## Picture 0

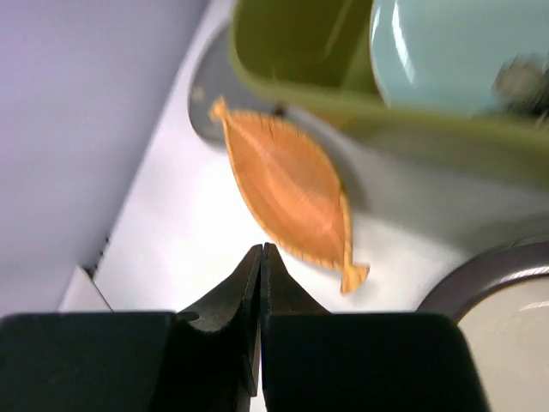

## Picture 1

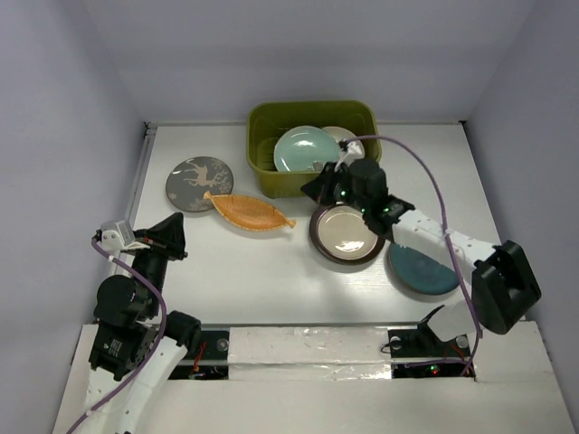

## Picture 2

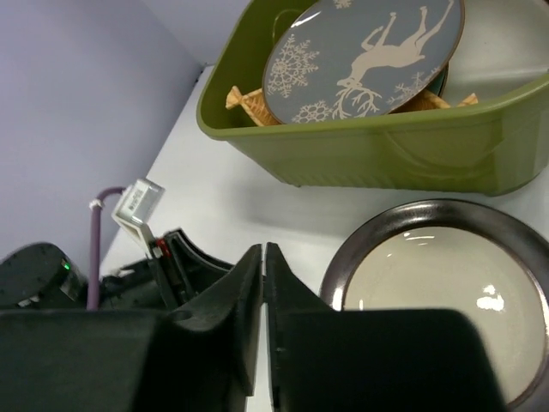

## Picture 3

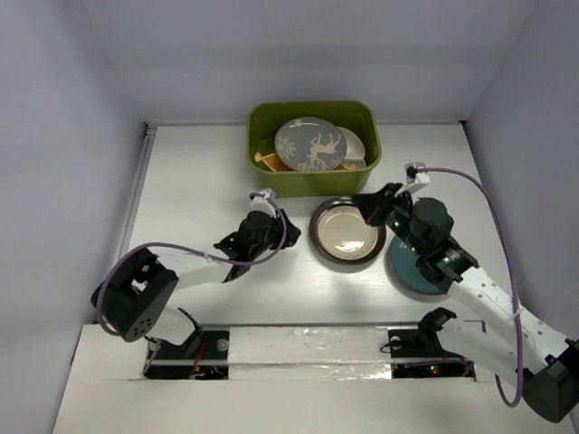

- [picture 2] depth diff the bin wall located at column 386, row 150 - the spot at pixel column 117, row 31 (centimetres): -42.9
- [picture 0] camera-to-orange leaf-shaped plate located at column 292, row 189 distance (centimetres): 37.5
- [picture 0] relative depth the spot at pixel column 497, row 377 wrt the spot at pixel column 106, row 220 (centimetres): -44.5
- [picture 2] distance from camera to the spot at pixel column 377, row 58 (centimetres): 34.5
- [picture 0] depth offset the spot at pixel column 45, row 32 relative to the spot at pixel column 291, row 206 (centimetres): 13.9
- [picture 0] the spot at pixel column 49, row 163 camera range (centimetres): 57.2
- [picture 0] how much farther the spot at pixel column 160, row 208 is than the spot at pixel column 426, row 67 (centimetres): 31.4
